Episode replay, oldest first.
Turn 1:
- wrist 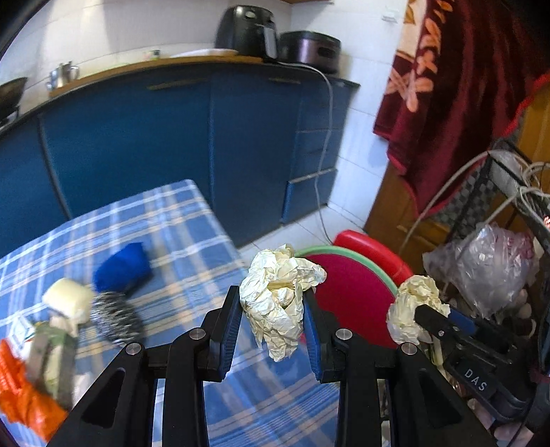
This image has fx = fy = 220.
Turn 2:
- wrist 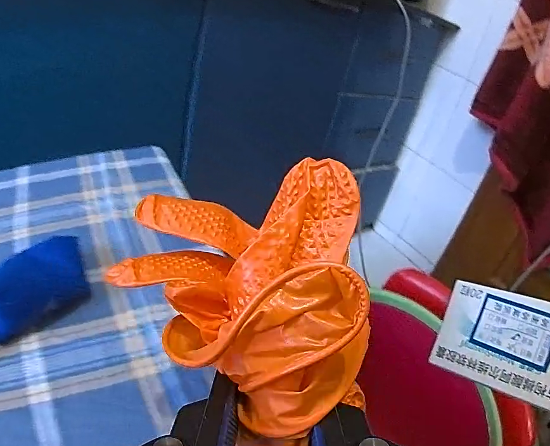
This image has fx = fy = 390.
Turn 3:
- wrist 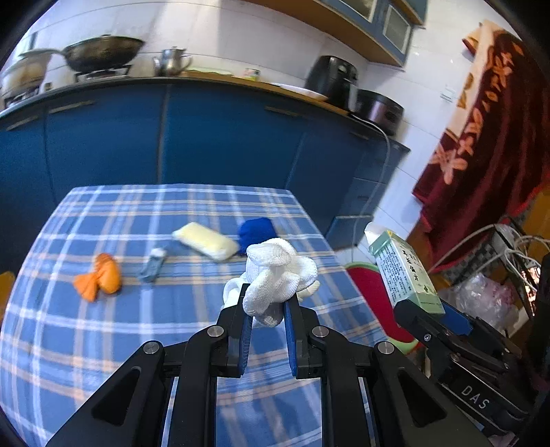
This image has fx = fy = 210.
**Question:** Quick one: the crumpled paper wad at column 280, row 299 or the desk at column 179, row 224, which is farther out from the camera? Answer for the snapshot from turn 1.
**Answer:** desk

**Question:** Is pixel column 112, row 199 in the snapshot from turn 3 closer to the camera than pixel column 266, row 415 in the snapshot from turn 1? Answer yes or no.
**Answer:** no

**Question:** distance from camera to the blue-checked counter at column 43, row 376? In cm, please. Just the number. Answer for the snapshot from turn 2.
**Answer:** 18.9

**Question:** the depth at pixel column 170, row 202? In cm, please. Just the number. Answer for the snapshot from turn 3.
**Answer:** 37.3

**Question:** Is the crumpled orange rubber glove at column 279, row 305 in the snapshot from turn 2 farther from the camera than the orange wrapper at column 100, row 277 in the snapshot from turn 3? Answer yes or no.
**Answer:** no

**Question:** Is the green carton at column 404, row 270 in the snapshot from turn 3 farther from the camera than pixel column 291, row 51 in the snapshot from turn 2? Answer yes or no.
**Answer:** no

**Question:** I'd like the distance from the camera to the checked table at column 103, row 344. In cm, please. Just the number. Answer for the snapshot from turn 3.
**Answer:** 14.8

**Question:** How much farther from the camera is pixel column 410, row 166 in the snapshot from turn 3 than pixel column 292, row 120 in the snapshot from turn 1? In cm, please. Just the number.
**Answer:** 23.0

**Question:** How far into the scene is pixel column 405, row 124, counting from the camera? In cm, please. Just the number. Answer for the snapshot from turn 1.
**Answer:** 56.3

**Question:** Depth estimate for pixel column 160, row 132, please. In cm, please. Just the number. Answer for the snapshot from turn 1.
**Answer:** 47.9

